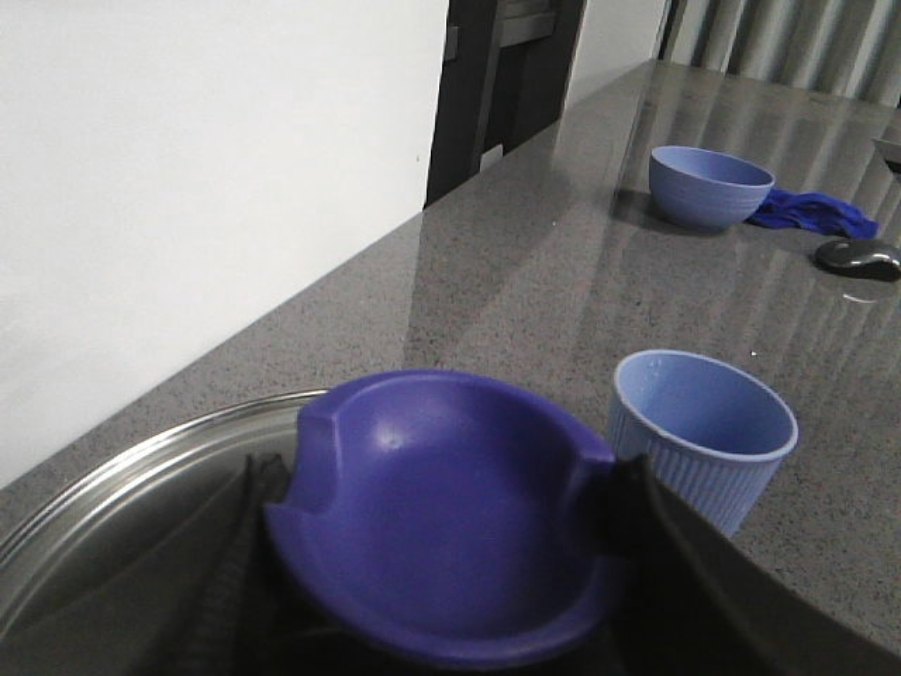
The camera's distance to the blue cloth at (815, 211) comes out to 35.5 inches.
